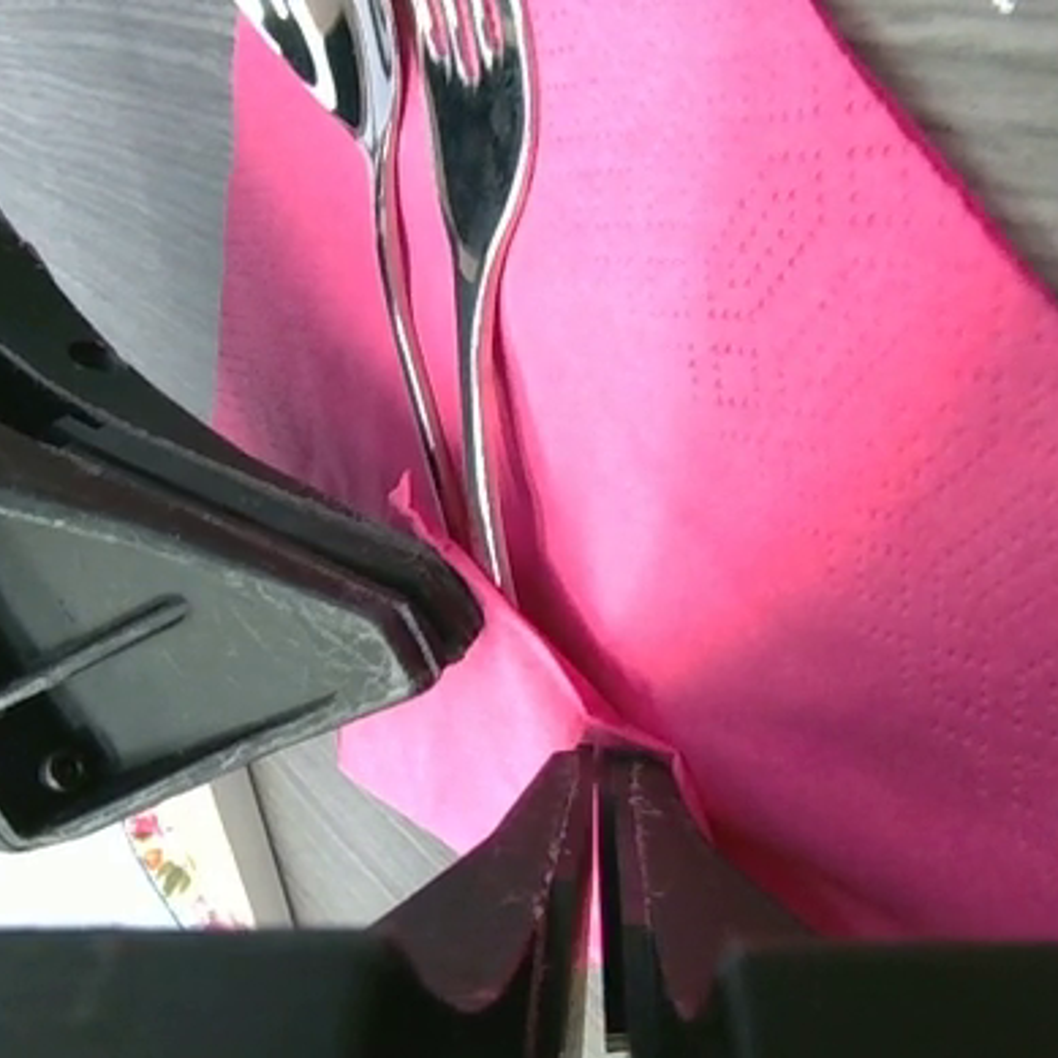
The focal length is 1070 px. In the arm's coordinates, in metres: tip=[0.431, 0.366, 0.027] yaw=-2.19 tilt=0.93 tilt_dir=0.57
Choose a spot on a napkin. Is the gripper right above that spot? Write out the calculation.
Napkin: at (969, 463)
Spot straight below the gripper: (624, 766)
Gap right in the picture: about 0.045 m
Gap up in the picture: about 0.061 m
Picture right, in the arm's axes = (cos(yaw), sin(yaw)) = (cos(-2.19), sin(-2.19)) = (-0.580, -0.814)
Picture up, in the arm's axes = (-sin(yaw), cos(yaw)) = (0.814, -0.580)
Move = gap right * picture right + gap up * picture up = 0.045 * (-0.580, -0.814) + 0.061 * (0.814, -0.580) = (0.024, -0.072) m
Target = tip + move = (0.431, 0.366) + (0.024, -0.072) = (0.455, 0.294) m
Length of the move = sqrt(0.024^2 + (-0.072)^2) = 0.076 m
Lined up (within 0.02 m)? 0.076 >= 0.02, so no
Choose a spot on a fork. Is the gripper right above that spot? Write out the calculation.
Fork: at (466, 140)
Spot straight below the gripper: (624, 766)
Gap right in the picture: about -0.025 m
Gap up in the picture: about 0.079 m
Picture right, in the arm's axes = (cos(yaw), sin(yaw)) = (cos(-2.19), sin(-2.19)) = (-0.580, -0.814)
Picture up, in the arm's axes = (-sin(yaw), cos(yaw)) = (0.814, -0.580)
Move = gap right * picture right + gap up * picture up = -0.025 * (-0.580, -0.814) + 0.079 * (0.814, -0.580) = (0.079, -0.025) m
Target = tip + move = (0.431, 0.366) + (0.079, -0.025) = (0.510, 0.341) m
Length of the move = sqrt(0.079^2 + (-0.025)^2) = 0.083 m
Lined up (within 0.02 m)? 0.083 >= 0.02, so no
